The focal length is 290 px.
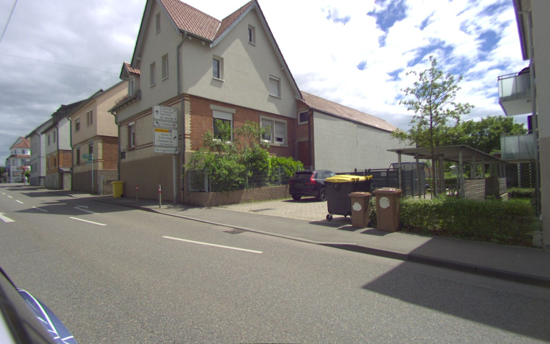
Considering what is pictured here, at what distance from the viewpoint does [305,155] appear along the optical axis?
20017 millimetres

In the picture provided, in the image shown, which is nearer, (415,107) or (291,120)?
(415,107)

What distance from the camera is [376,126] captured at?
89.0 feet

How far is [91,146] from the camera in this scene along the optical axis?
25621 mm

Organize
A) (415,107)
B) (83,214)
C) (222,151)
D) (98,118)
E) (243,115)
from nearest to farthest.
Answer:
(415,107) < (83,214) < (222,151) < (243,115) < (98,118)

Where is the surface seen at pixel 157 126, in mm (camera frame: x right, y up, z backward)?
(-5343, 2039, -13542)

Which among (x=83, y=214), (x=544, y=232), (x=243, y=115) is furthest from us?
(x=243, y=115)

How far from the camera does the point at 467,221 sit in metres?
6.34

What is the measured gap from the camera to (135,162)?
18123mm

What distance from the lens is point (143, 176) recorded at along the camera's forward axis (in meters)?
17.3

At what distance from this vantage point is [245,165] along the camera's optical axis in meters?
13.0

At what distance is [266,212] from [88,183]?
2206cm

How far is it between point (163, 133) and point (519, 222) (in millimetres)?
13203

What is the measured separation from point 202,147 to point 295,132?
28.2 feet

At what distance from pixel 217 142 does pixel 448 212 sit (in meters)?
11.2

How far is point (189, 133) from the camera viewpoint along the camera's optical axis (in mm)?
14253

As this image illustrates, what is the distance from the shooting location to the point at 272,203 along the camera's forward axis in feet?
45.4

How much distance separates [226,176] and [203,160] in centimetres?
208

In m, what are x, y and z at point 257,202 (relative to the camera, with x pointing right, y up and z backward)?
(-0.64, -1.50, -14.22)

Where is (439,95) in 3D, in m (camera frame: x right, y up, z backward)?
(5.10, 2.21, -8.66)

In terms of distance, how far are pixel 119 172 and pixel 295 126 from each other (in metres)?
12.8

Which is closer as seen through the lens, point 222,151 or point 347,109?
point 222,151

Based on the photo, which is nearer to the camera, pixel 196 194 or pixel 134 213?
pixel 134 213
